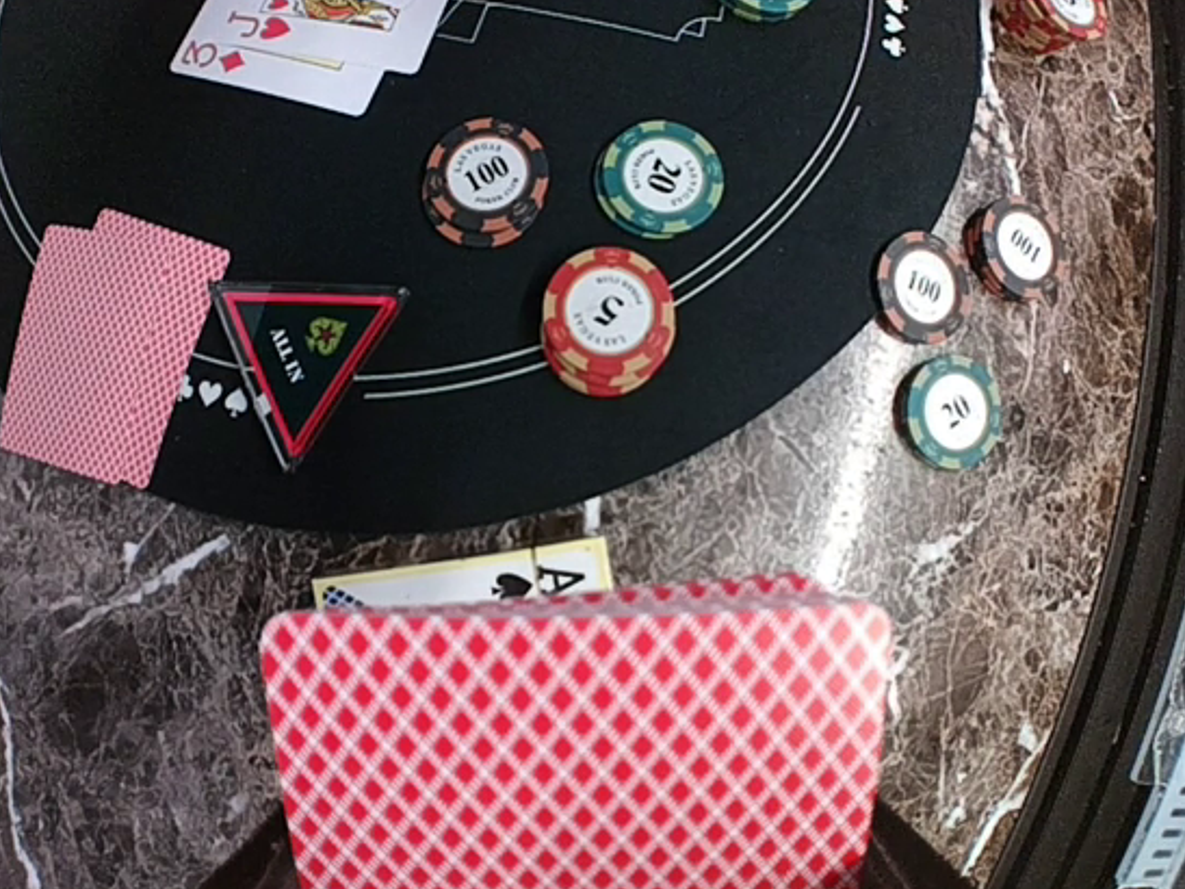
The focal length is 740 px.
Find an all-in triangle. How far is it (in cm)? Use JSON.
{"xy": [302, 354], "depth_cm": 23.0}
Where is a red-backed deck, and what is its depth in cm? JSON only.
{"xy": [573, 766], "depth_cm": 6.7}
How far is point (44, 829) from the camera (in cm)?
22.6
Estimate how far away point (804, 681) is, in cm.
6.7
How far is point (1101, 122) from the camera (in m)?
0.245
